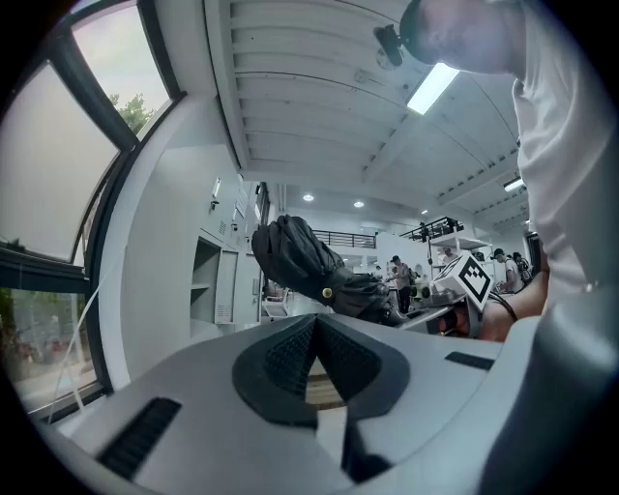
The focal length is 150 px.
- Along the viewing direction, how far away is the umbrella?
- 22 cm.
